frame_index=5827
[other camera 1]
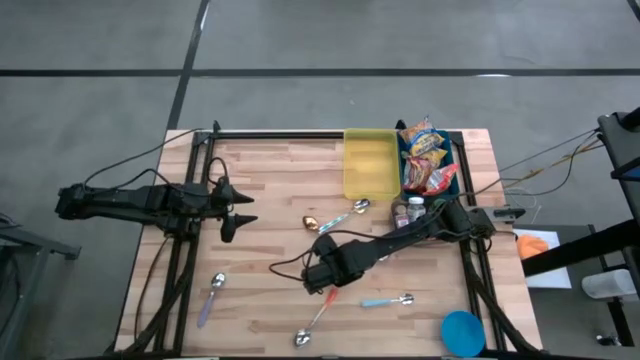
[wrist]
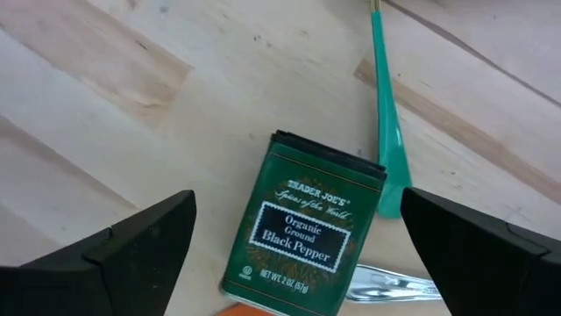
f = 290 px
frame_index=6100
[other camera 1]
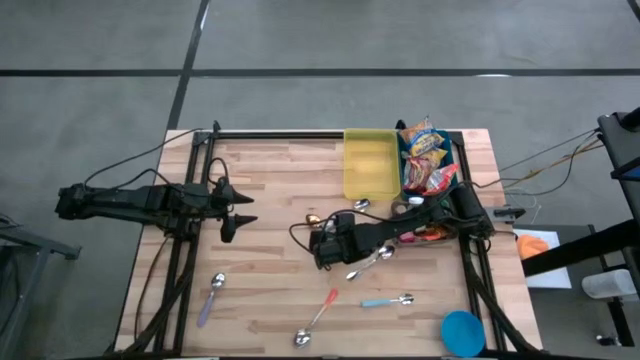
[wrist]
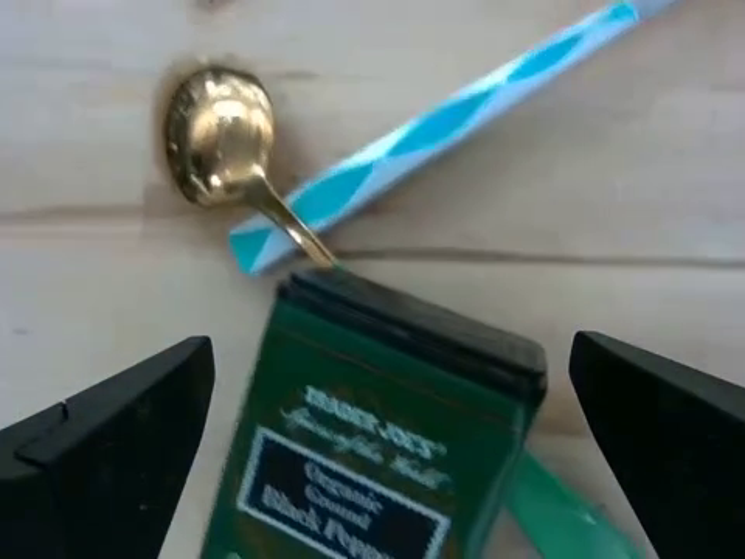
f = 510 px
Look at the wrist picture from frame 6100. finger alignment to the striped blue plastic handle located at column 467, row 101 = 2 centimetres to the right and 5 centimetres up.
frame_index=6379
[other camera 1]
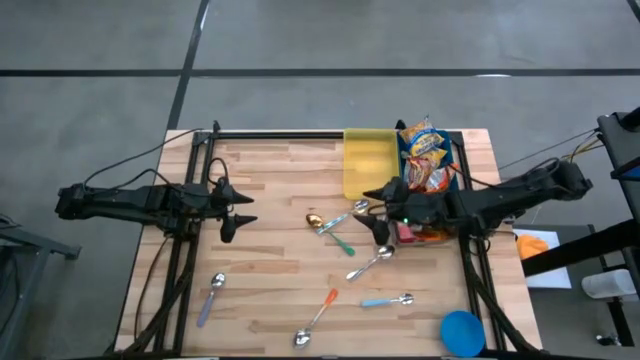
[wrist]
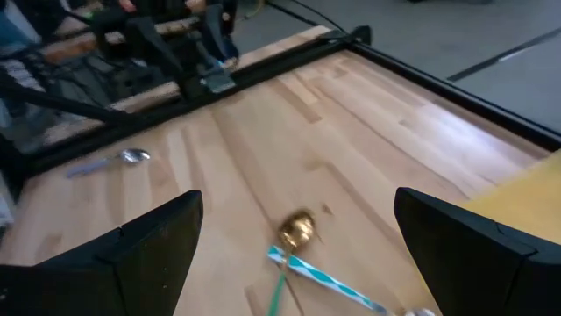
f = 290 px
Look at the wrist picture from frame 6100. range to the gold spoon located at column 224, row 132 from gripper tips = 9 centimetres.
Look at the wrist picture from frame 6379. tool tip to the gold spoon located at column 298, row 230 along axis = 19 centimetres.
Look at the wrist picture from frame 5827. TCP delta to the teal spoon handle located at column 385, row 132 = 5 centimetres to the right, 1 centimetre up and 6 centimetres forward.
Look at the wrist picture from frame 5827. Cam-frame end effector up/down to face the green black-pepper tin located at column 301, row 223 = Down.
